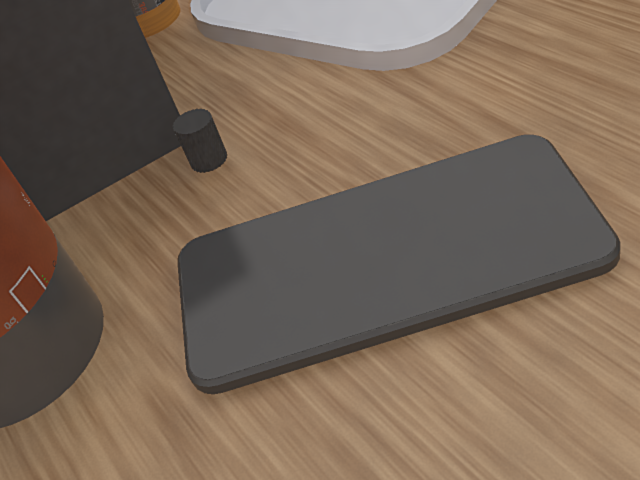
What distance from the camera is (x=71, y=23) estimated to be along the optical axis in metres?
0.319

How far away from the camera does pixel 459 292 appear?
26.4 centimetres

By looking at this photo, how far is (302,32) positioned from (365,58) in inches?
2.24

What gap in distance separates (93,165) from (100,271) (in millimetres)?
60

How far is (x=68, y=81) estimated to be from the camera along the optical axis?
331mm

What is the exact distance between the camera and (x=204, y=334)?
0.914 feet

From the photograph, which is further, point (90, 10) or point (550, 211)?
point (90, 10)

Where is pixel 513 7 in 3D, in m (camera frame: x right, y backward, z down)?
(0.101, -0.395, -0.122)

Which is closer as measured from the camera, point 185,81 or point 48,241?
point 48,241

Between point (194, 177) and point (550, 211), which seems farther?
point (194, 177)

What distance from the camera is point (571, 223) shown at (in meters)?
0.274

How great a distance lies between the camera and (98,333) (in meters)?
0.300

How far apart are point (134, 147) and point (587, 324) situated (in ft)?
0.737

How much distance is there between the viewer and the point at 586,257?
0.262m

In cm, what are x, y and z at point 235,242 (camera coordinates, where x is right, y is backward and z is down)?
(-3.5, -30.9, 0.1)

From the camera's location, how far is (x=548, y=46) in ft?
1.196
